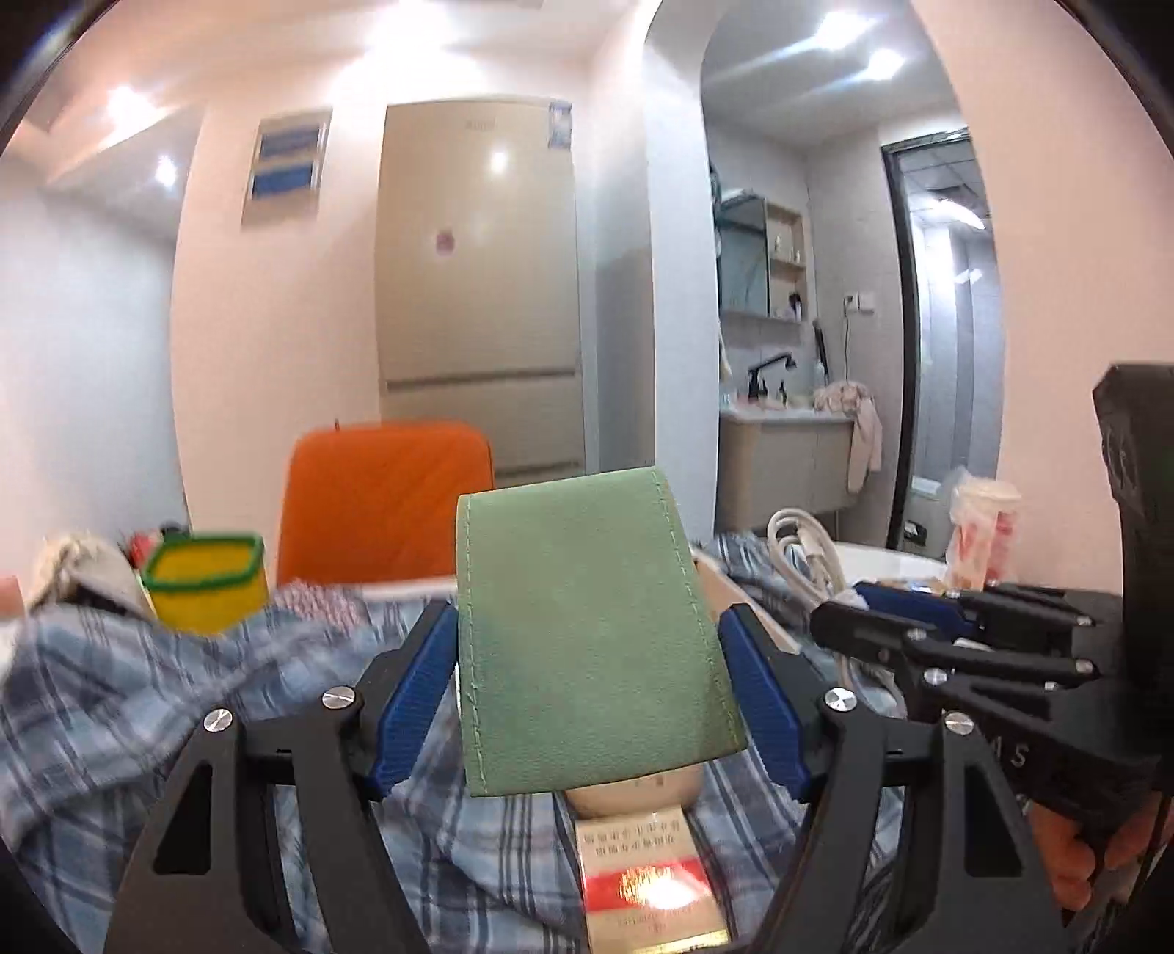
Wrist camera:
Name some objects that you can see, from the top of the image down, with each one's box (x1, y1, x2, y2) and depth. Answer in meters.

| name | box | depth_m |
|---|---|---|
| beige refrigerator | [376, 100, 585, 487] | 1.009 |
| pink towel | [814, 381, 883, 494] | 1.620 |
| bathroom sink cabinet | [716, 409, 856, 532] | 1.521 |
| orange chair | [277, 422, 493, 585] | 0.574 |

